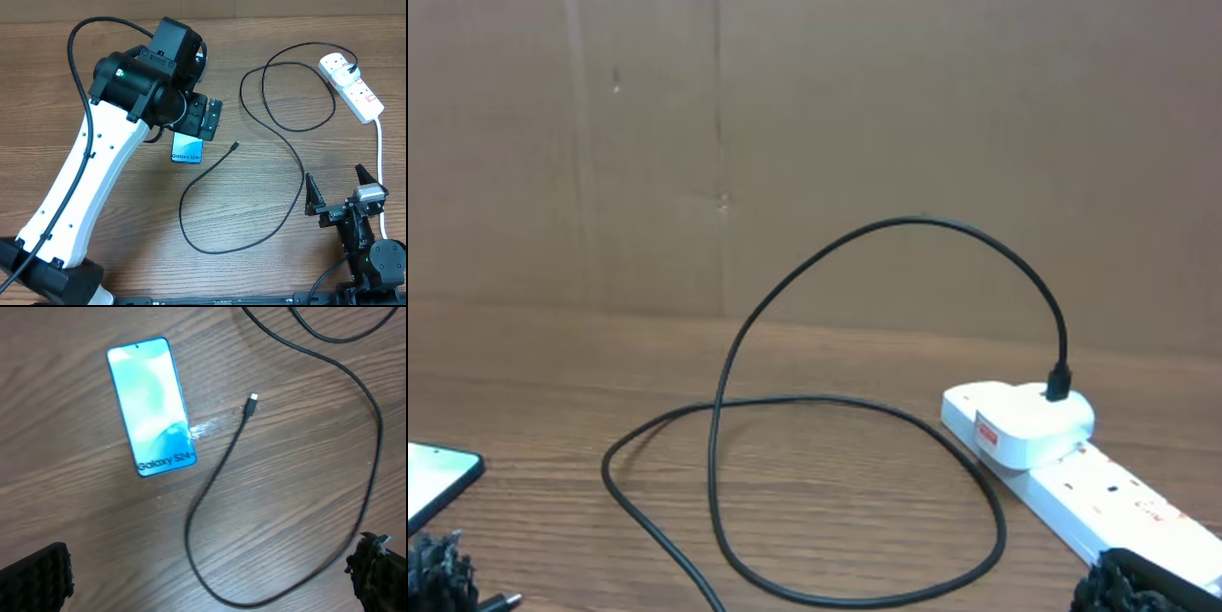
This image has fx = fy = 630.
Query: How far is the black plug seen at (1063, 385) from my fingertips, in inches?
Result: ~13.4 inches
